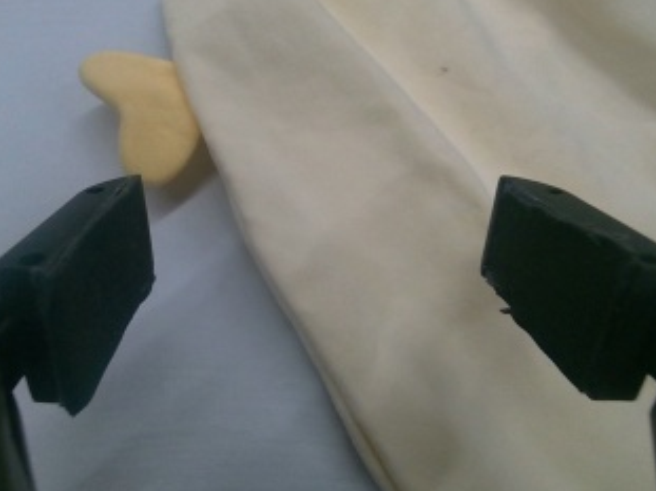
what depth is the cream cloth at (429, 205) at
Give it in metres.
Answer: 0.125 metres
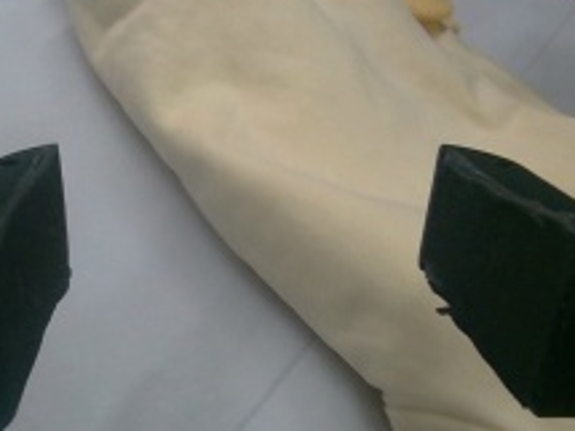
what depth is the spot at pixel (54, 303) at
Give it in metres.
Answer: 0.097 metres
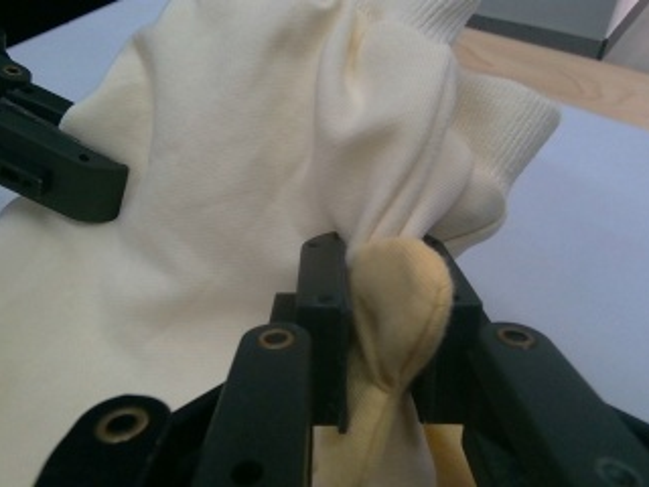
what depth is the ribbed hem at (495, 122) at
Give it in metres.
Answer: 0.096 metres
